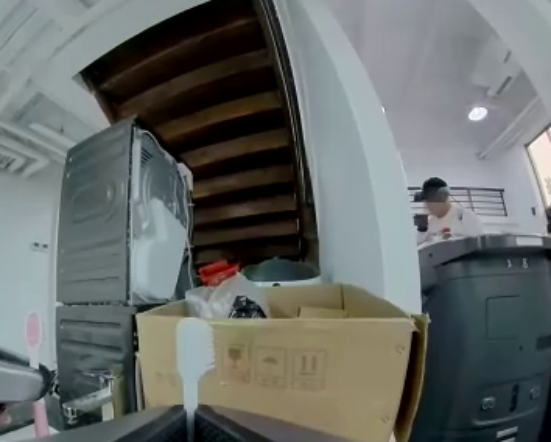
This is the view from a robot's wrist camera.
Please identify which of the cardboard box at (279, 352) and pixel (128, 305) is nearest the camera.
the cardboard box at (279, 352)
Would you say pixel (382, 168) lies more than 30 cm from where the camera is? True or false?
true
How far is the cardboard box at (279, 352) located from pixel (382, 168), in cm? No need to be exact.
56 cm
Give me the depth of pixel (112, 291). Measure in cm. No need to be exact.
70 cm
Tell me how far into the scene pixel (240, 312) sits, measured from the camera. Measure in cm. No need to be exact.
59 cm
